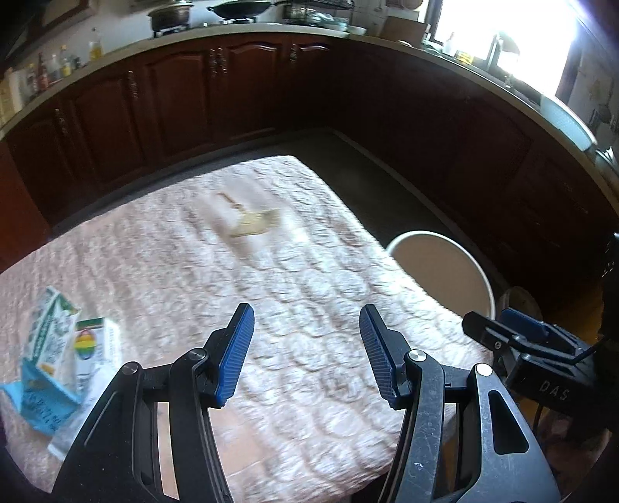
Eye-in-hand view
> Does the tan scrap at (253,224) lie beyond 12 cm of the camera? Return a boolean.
true
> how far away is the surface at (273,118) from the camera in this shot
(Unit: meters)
approx. 1.252 m
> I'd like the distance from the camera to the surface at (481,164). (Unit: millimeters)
approx. 810 mm
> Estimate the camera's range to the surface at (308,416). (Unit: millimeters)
approx. 164 mm
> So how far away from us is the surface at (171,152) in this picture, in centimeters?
approx. 103.2 cm
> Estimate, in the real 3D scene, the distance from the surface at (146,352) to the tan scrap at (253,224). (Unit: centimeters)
approx. 19.8 cm
